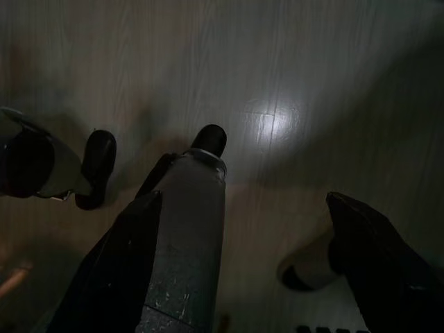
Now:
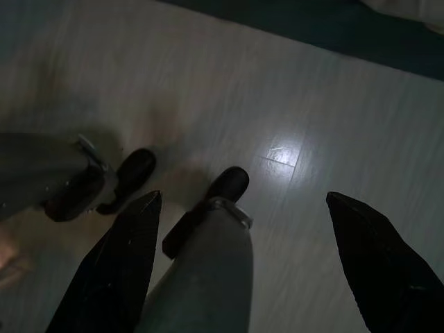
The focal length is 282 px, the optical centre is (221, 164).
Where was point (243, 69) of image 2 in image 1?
[204, 22]
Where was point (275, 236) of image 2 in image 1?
[266, 190]
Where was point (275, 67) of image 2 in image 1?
[236, 14]
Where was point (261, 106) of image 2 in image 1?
[229, 58]
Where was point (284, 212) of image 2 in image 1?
[271, 163]
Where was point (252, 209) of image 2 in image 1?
[238, 167]
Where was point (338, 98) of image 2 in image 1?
[307, 35]
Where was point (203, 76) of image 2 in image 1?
[163, 37]
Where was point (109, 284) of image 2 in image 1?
on the gripper
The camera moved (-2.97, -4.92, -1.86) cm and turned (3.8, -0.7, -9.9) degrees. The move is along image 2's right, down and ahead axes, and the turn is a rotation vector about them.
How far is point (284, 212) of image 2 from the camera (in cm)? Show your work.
Match in image 1: (271, 163)
Lens distortion: small
Without the rotation = (271, 163) rotated by (-3.8, 0.7, 9.9) degrees = (273, 191)
Shift in y = 191 - 212 = -21 px
Pixels from centre = 191 - 164 = 27 px
Depth = (focal length * move down - pixels from centre * move ahead) / shift = (282 * (-4.92) - 27 * (-1.86)) / (-21) = (-1387.44 - (-50.22)) / (-21) = -1337.22 / (-21) = 63.7 cm
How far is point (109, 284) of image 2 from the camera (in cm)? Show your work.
Match in image 1: it moves with the camera, so can't triangulate
Depth by eye ≈ 6.4 cm
